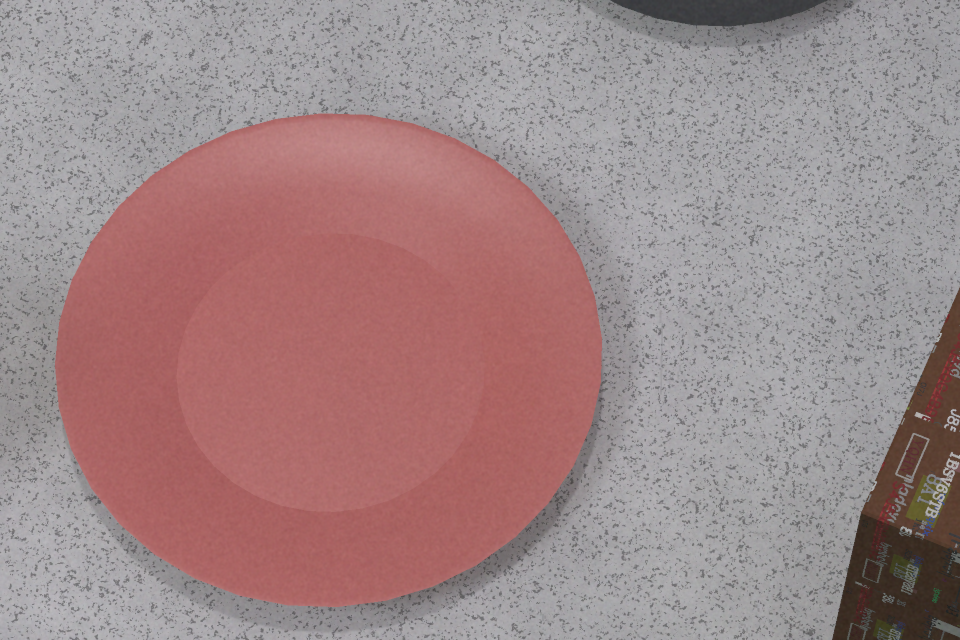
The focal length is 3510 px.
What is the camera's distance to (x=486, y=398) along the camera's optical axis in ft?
4.13

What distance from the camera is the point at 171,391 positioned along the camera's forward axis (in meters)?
1.26

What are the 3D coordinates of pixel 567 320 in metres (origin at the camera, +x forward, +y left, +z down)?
(1.259, -0.031, 0.000)

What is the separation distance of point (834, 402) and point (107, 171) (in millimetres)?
283

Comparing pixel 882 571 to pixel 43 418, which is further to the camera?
pixel 43 418

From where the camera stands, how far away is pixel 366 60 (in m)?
1.33

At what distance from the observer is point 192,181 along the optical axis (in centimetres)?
128.5

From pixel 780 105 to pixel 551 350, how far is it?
139 mm

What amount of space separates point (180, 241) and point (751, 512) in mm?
230

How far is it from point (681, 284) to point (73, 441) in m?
0.23

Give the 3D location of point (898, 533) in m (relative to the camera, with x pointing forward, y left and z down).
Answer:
(1.058, -0.126, 0.064)

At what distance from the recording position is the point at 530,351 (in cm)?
125.9

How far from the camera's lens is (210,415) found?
1.26 meters

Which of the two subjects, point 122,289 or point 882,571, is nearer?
point 882,571

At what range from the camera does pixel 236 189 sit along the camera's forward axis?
4.223 ft

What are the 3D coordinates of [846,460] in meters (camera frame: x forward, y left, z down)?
(1.251, -0.131, 0.050)

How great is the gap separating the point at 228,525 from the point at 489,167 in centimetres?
16.6

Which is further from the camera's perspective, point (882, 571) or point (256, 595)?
point (256, 595)

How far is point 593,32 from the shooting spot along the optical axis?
1330 millimetres

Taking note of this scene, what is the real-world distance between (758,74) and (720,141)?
0.107ft

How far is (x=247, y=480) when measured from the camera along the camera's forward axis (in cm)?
124.5
